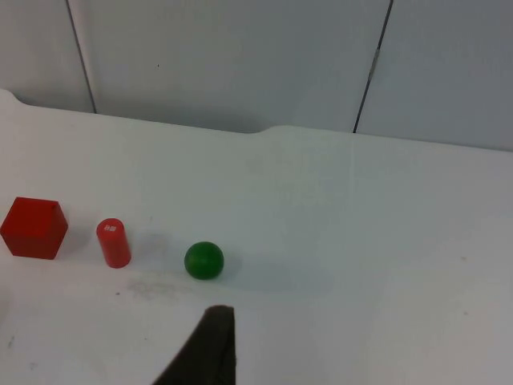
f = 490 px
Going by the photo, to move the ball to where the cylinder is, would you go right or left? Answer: Left.
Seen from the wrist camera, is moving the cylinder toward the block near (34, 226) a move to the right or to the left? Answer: Left.
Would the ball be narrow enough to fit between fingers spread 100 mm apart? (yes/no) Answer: Yes.
